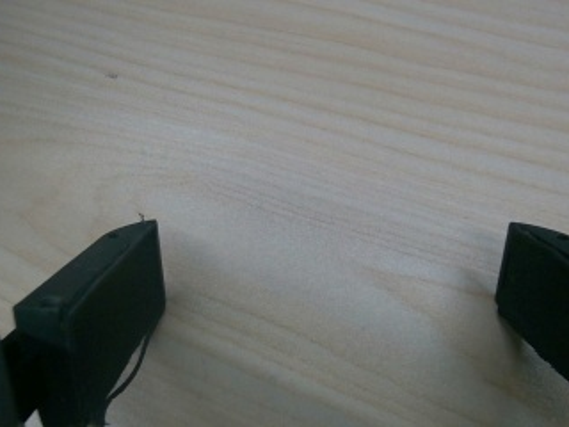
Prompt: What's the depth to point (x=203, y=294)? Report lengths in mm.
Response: 102 mm

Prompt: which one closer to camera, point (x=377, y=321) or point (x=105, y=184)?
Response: point (x=377, y=321)

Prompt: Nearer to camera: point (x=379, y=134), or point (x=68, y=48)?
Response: point (x=379, y=134)

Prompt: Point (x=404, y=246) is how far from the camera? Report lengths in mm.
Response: 107 mm

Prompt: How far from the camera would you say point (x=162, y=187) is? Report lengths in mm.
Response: 119 mm

